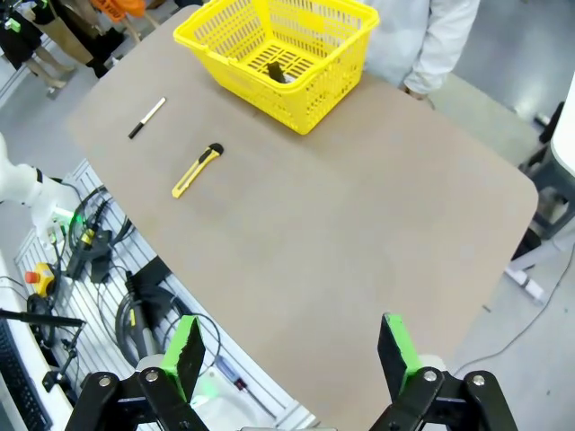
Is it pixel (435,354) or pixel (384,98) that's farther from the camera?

pixel (384,98)

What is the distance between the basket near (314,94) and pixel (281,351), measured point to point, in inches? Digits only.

17.3

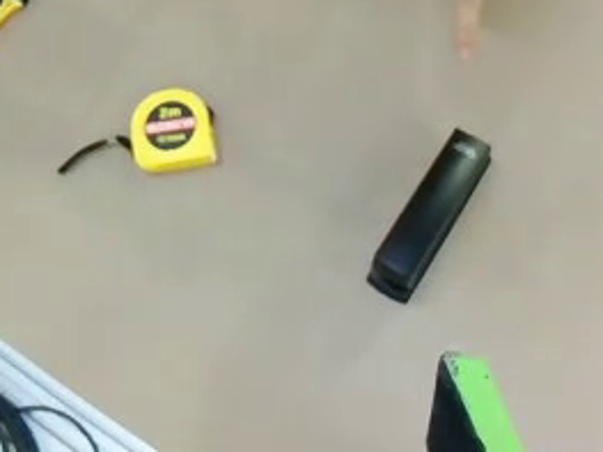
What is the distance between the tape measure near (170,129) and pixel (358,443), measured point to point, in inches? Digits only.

10.1

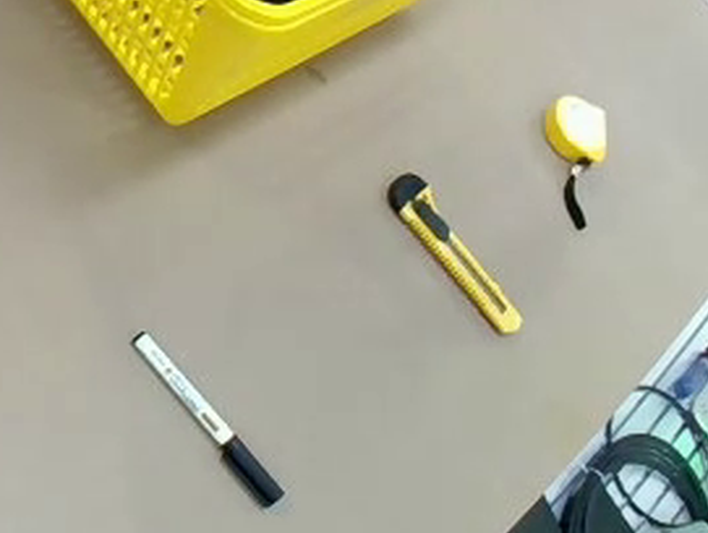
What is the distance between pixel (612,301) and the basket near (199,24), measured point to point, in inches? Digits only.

17.4

